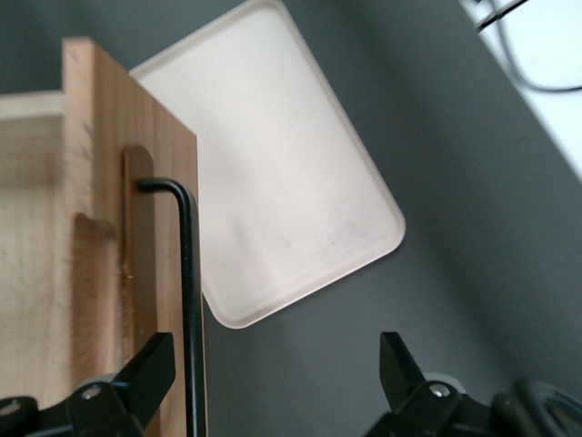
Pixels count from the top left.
Any handle in view?
Answer:
yes
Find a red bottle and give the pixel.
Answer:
There isn't a red bottle in this view.
